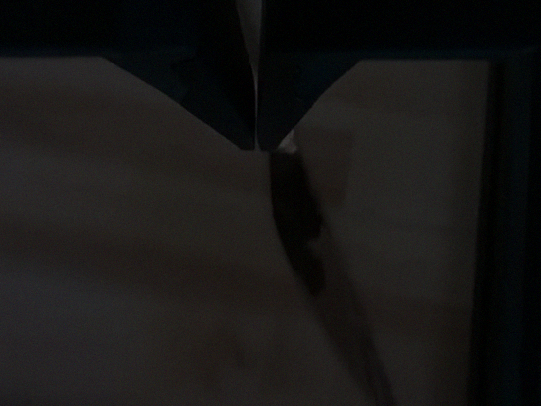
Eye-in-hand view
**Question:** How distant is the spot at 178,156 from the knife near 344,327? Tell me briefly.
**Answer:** They're about 95mm apart.

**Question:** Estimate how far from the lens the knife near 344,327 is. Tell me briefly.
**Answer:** Approximately 138mm.

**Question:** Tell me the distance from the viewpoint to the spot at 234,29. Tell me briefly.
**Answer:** I'd estimate 81mm.

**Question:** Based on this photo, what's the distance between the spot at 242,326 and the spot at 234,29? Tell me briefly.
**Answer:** I'd say 103mm.

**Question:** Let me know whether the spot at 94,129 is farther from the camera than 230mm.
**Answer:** No.

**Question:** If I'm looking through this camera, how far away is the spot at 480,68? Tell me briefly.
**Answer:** Maybe 160mm.

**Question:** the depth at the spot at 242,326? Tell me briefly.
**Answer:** Estimated at 138mm.

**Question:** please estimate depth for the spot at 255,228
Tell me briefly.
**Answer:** About 146mm from the camera.

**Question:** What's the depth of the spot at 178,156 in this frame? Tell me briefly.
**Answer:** Looks like 152mm.

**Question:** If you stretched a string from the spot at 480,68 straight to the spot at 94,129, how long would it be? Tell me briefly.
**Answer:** roughly 172mm

